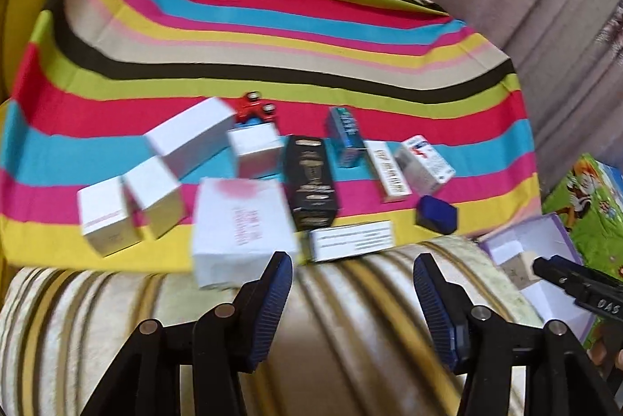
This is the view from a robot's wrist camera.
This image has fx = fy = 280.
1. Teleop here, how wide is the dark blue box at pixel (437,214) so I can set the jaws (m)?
That'd be about 0.036 metres.
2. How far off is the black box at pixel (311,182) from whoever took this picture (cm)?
It's roughly 22.9 centimetres from the lens.
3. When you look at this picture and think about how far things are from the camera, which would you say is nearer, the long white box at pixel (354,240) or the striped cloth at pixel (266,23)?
The long white box is nearer the lens.
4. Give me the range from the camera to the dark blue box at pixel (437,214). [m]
0.291 metres from the camera.
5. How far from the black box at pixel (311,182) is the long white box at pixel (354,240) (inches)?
2.3 inches or so.
